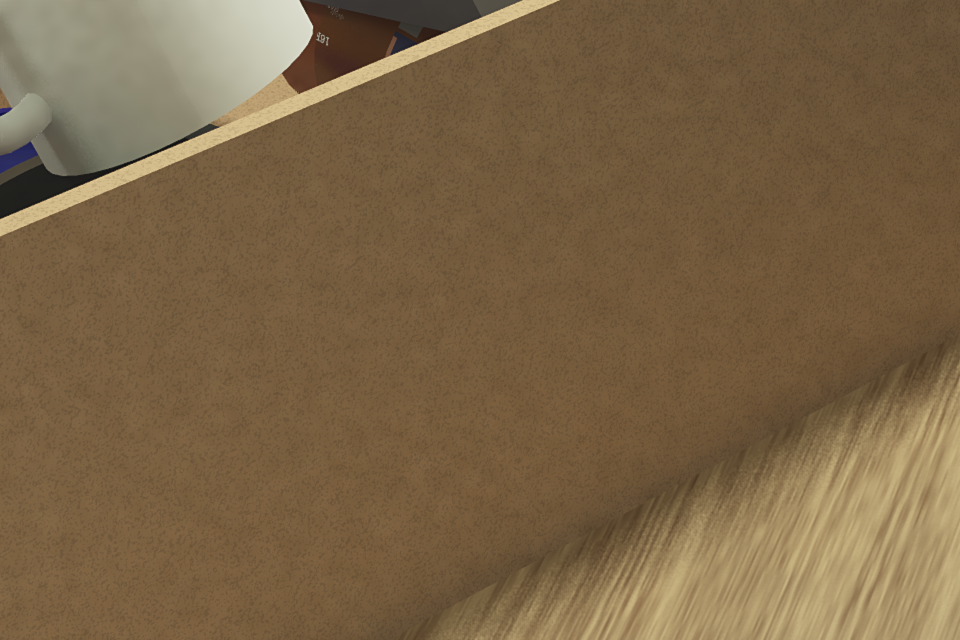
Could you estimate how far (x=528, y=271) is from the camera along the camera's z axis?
100.6 cm

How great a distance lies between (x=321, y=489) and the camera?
983 millimetres

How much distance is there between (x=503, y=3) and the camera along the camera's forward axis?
109.8 cm

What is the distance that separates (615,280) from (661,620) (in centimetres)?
9.3

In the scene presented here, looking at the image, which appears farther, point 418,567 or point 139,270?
point 418,567

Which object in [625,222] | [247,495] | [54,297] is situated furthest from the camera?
[625,222]

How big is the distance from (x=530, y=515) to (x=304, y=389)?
4.24 inches

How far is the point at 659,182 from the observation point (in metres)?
1.03

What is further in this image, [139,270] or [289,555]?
[289,555]

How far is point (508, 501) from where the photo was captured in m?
1.04

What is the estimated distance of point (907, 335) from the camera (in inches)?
44.79

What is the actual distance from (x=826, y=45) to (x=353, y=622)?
209mm

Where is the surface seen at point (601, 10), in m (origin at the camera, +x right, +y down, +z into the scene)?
(0.032, -0.080, 0.986)

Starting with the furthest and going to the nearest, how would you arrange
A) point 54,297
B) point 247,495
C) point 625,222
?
point 625,222
point 247,495
point 54,297

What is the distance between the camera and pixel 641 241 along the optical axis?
103.4 cm

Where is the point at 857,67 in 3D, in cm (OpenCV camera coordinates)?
(10.6, -7.1, 107.1)

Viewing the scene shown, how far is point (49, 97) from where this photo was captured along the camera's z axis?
1025mm

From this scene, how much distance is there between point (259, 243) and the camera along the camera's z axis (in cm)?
93.2

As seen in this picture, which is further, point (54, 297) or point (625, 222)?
point (625, 222)

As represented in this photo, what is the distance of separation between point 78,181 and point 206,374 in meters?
0.15

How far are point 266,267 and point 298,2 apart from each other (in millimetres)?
139

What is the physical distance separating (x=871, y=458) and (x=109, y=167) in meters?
0.24

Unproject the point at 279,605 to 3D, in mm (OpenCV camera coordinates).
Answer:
(-52, 74, 989)
